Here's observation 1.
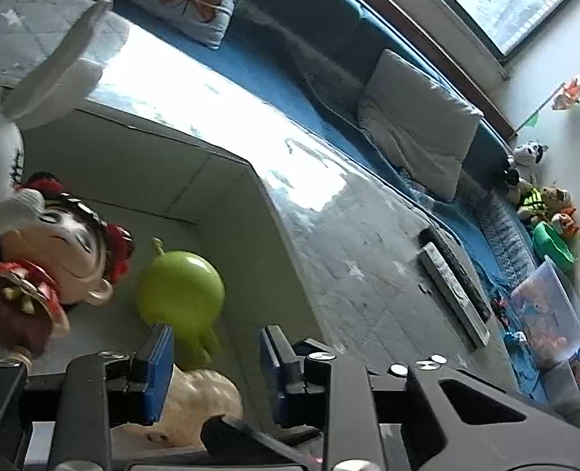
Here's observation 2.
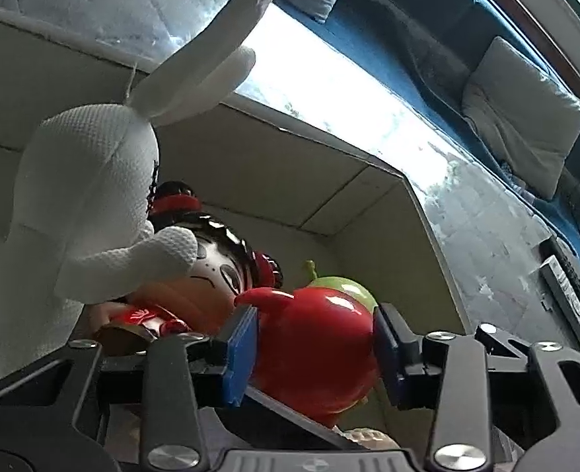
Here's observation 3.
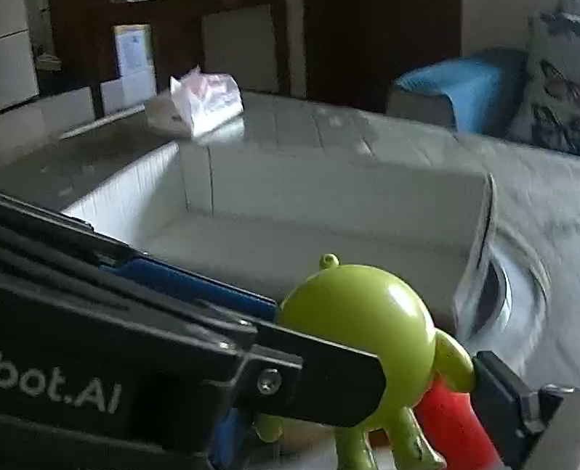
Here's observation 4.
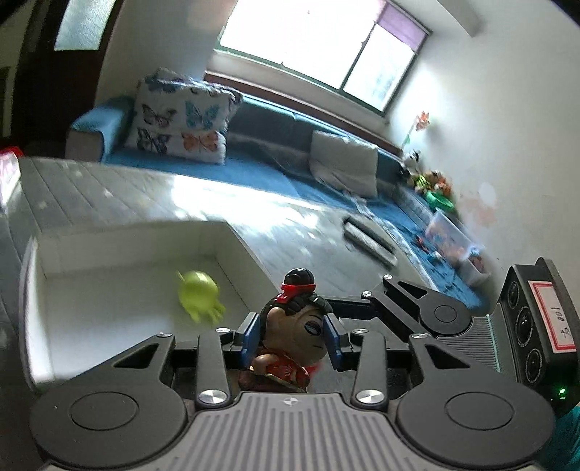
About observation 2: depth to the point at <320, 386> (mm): 155
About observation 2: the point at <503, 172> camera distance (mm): 1680
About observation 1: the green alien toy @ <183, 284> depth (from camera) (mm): 243
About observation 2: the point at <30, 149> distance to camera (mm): 136
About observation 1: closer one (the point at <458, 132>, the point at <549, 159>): point at <458, 132>
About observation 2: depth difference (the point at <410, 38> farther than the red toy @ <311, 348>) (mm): 1508
